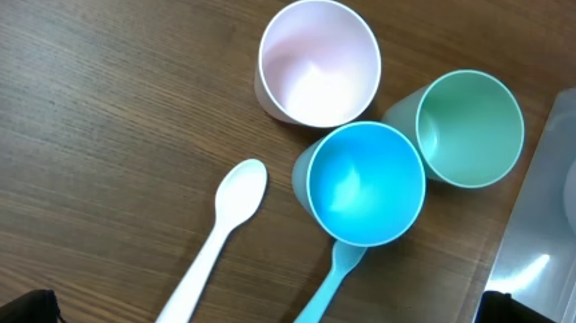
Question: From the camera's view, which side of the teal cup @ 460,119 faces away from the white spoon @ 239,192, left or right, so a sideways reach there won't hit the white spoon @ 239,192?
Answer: Right.

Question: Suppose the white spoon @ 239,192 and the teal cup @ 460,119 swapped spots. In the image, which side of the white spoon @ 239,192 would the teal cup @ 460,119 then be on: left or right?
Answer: Left.

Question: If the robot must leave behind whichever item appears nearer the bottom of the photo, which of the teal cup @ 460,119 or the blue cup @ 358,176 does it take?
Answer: The teal cup.

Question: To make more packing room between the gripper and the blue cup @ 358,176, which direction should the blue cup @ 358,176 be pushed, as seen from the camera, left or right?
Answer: Right.

